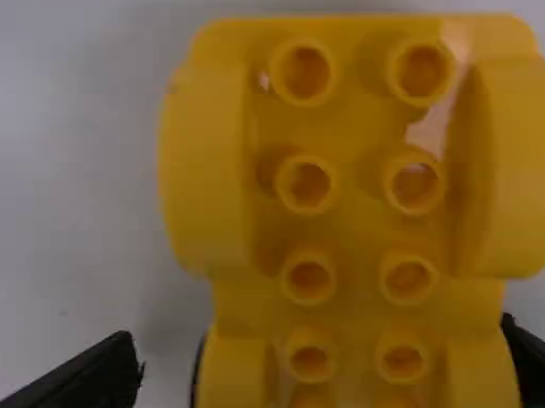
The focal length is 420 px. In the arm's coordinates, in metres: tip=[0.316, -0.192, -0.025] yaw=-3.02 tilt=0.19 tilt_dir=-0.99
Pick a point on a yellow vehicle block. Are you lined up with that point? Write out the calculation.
Yellow vehicle block: pixel (356, 153)
Where the gripper would land: (318, 351)
Error right in the image ~ 0.007 m
Error up in the image ~ 0.049 m
Image right, in the arm's axes = (cos(yaw), sin(yaw)) = (cos(-3.02), sin(-3.02)) = (-0.993, -0.121)
Image up, in the arm's axes = (-sin(yaw), cos(yaw)) = (0.121, -0.993)
Move = error right * image right + error up * image up = 0.007 * (-0.993, -0.121) + 0.049 * (0.121, -0.993) = (-0.001, -0.050) m
New position = tip + move = (0.316, -0.192) + (-0.001, -0.050) = (0.315, -0.242) m
Distance to move = sqrt((-0.001)**2 + (-0.050)**2) = 0.050 m
Lined up (within 0.02 m)? 0.050 >= 0.02, so no
